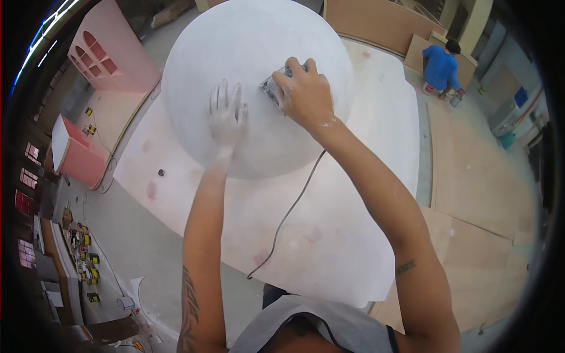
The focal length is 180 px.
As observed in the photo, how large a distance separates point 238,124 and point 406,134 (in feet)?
3.15

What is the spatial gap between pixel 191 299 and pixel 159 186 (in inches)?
27.36

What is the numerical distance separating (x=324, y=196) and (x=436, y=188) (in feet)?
5.23

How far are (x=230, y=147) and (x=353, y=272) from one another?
1.984 ft

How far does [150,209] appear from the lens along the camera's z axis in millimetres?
701

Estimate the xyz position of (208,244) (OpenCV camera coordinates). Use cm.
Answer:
(-12.7, 13.5, 28.2)

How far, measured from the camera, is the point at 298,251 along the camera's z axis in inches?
23.21

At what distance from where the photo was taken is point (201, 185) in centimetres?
35.5

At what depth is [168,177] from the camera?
0.73 metres

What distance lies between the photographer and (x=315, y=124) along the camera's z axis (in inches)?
11.80

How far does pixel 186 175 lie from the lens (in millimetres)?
733

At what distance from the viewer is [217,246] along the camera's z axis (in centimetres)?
31.0

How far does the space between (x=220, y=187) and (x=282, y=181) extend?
0.925 ft

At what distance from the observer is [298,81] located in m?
0.28

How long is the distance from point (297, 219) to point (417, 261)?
18.30 inches

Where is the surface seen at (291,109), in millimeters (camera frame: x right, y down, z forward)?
(20, -105, 305)

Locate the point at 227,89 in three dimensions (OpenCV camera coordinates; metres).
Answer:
(-0.128, -0.195, 0.397)

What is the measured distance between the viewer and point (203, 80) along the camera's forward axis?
40.2 cm
